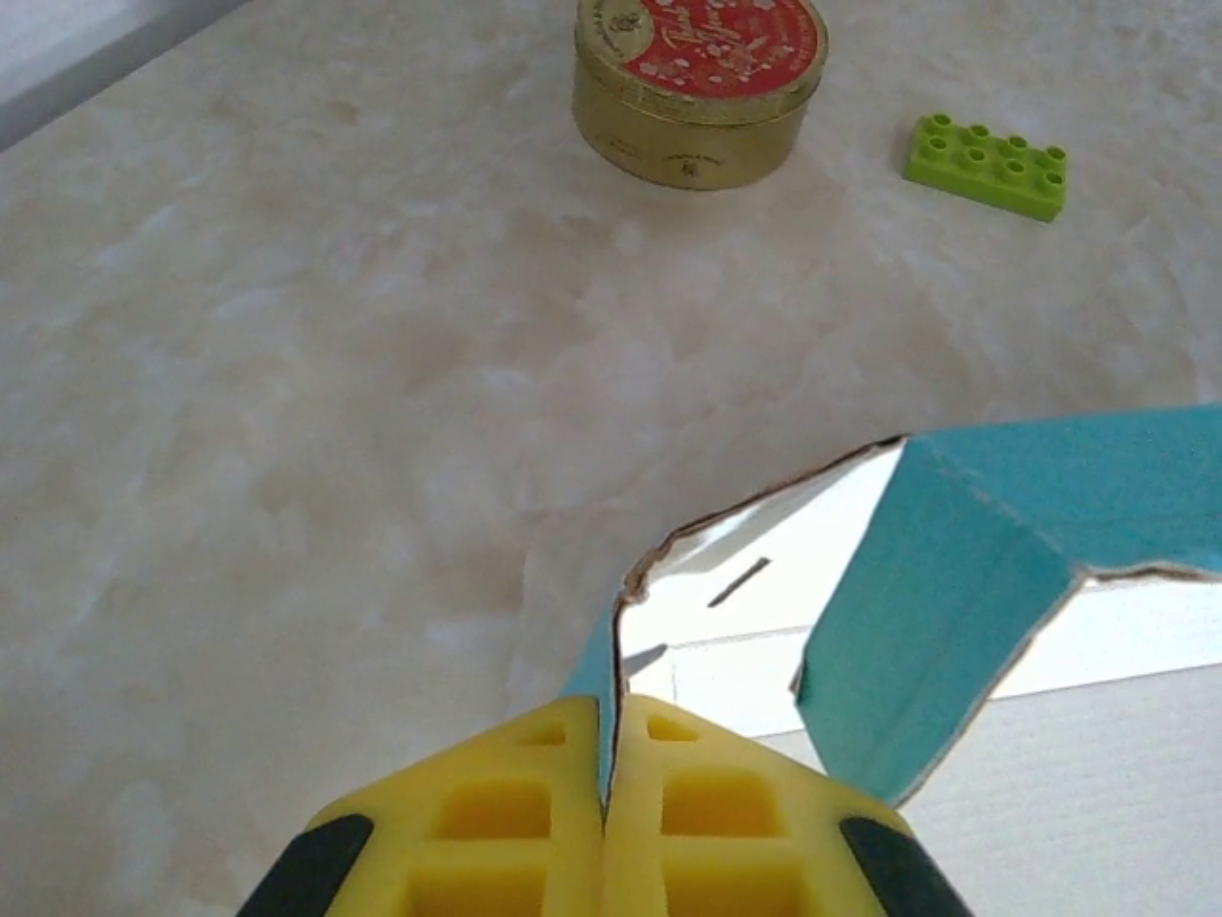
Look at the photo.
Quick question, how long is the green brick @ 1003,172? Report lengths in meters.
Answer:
0.062 m
